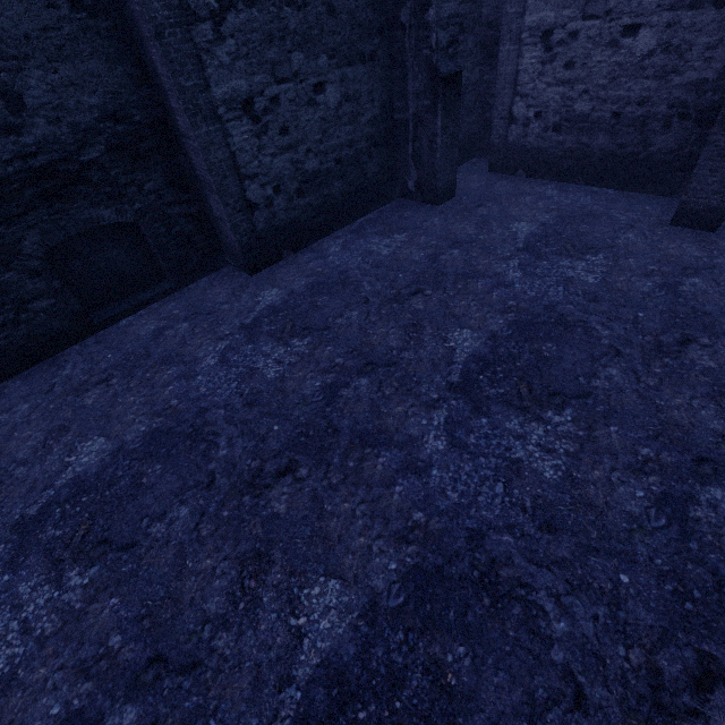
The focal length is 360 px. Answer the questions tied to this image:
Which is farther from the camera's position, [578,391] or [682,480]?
[578,391]

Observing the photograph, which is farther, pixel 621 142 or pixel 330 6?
pixel 621 142

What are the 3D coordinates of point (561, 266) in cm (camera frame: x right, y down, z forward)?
(305, -147, 557)

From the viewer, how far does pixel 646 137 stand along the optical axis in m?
6.44

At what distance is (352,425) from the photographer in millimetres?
3963

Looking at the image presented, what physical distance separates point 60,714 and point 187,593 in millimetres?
982

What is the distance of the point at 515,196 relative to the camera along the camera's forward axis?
763cm

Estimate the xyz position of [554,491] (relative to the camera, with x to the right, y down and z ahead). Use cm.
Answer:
(167, 112, 316)

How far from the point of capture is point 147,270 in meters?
6.51

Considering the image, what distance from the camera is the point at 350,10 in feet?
19.3

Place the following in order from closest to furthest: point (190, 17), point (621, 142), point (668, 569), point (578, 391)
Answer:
point (668, 569) → point (578, 391) → point (190, 17) → point (621, 142)

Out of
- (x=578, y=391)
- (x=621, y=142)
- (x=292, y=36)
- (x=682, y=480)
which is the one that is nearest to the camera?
(x=682, y=480)

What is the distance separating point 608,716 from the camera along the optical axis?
2166 mm

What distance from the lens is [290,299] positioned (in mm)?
5965

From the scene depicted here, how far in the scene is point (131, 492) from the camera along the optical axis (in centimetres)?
374

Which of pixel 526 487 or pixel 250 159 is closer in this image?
pixel 526 487

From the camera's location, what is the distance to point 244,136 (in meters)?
5.59

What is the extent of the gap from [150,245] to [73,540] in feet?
15.7

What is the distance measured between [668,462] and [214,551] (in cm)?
408

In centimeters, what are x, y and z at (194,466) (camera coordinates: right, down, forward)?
(-179, 111, 387)

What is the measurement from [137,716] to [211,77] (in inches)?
269

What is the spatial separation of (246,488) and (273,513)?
42 centimetres

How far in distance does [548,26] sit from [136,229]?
8156mm
